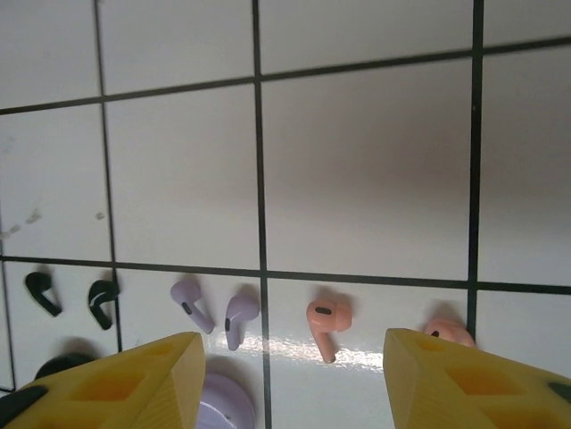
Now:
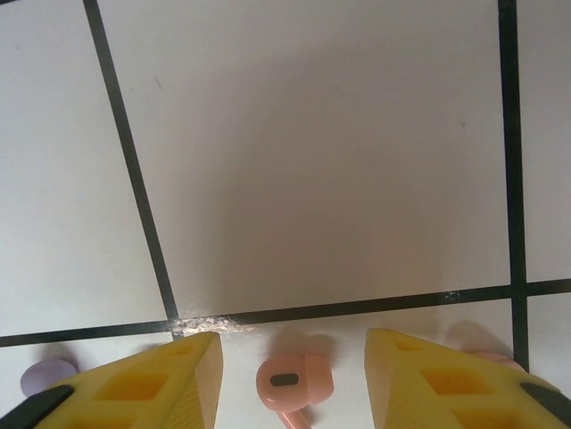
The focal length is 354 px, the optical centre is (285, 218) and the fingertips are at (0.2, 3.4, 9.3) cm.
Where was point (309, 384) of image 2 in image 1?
[337, 318]
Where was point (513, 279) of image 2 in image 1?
[469, 277]
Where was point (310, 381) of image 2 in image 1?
[338, 316]
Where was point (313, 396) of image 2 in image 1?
[338, 326]
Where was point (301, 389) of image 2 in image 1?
[332, 319]
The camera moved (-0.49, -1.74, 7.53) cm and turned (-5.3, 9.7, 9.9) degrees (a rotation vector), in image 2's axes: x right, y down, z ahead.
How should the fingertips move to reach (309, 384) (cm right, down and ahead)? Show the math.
Match in image 1: (337, 318)
Lens distortion: small
Without the rotation = (337, 318) rotated by (5.3, -9.7, -9.9) degrees = (290, 277)
Shift in y = 277 − 384 = -107 px
Pixels from centre = 277 − 218 = 59 px
Depth = (focal length × move down − pixels from centre × move ahead) ÷ shift = (354 × (-1.74) − 59 × 7.53) ÷ (-107) = (-615.96 − 444.27) ÷ (-107) = -1060.23 ÷ (-107) = 9.9 cm
Right of the camera = (x − centre x) × depth ÷ focal length = (309 − 285) × 9.9 ÷ 354 = 0.7 cm
Down from the camera = (y − centre y) × depth ÷ focal length = (384 − 218) × 9.9 ÷ 354 = 4.6 cm
Offset = (right, down, depth) − fingertips = (0.7, 4.6, 9.9) − (0.2, 3.4, 9.3) = (0.5, 1.2, 0.6) cm
Between the fingers? maybe
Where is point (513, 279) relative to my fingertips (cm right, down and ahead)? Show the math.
Match in image 1: (469, 277)
Lens distortion: small
Without the rotation = (469, 277) rotated by (5.3, -9.7, -9.9) degrees = (402, 216)
Shift in x = 402 − 513 = -111 px
Pixels from centre = 402 − 285 = 117 px
Depth = (focal length × move right − pixels from centre × move ahead) ÷ shift = (354 × (-0.49) − 117 × 7.53) ÷ (-111) = (-173.46 − 881.01) ÷ (-111) = -1054.47 ÷ (-111) = 9.5 cm
Right of the camera = (x − centre x) × depth ÷ focal length = (513 − 285) × 9.5 ÷ 354 = 6.1 cm
Down from the camera = (y − centre y) × depth ÷ focal length = (279 − 218) × 9.5 ÷ 354 = 1.6 cm
Offset = (right, down, depth) − fingertips = (6.1, 1.6, 9.5) − (0.2, 3.4, 9.3) = (5.9, -1.8, 0.2) cm
Between the fingers? no
